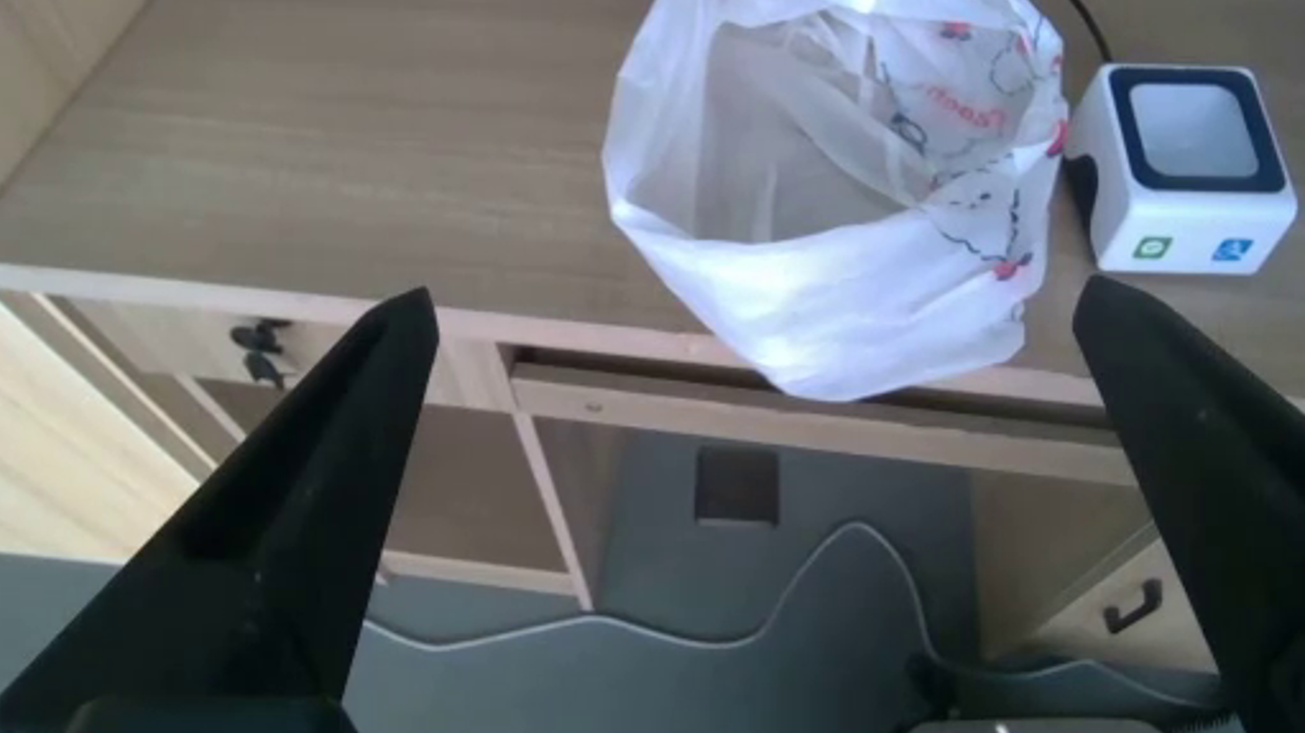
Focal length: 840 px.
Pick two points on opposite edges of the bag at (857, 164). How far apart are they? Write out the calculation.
True size ≈ 24.4 cm
Edges: (612, 118), (1049, 200)
Apparent size = √((1049 - 612)² + (200 - 118)²) = 445 px
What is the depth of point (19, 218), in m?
0.51
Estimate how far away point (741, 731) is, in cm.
100.4
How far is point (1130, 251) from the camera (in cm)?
47.7
